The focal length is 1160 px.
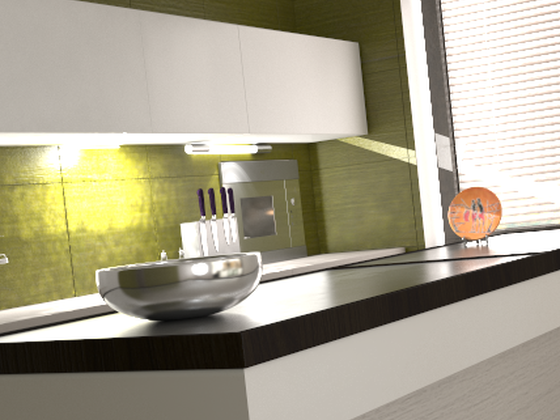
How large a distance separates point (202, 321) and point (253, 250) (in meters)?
3.12

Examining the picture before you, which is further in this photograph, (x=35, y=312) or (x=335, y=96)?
(x=335, y=96)

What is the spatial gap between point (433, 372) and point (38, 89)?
1.79 metres

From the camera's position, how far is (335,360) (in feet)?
6.42

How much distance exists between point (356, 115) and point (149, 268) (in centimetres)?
351

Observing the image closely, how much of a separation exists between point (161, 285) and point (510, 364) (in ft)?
5.03

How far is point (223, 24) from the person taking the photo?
14.8 feet

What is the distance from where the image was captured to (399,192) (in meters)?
5.48

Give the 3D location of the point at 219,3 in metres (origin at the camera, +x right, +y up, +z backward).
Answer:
(-0.27, 0.90, -5.13)

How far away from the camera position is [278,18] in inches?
219

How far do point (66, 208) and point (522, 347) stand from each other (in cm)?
170

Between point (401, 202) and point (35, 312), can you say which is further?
point (401, 202)

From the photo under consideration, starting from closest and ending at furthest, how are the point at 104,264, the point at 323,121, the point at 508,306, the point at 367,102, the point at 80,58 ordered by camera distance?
1. the point at 508,306
2. the point at 80,58
3. the point at 104,264
4. the point at 323,121
5. the point at 367,102

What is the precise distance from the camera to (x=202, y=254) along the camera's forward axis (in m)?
4.57

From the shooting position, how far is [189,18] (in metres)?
4.32

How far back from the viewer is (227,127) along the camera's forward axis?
14.7 ft

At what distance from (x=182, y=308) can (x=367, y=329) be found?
329 mm

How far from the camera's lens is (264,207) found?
208 inches

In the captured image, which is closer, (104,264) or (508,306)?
(508,306)

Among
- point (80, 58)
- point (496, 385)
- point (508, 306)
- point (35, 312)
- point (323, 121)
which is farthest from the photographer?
point (323, 121)

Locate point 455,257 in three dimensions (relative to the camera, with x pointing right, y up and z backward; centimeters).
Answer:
(49, -13, -326)

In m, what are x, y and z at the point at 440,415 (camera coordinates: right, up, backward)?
(0.39, -0.50, -2.81)

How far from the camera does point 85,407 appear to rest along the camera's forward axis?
1873mm
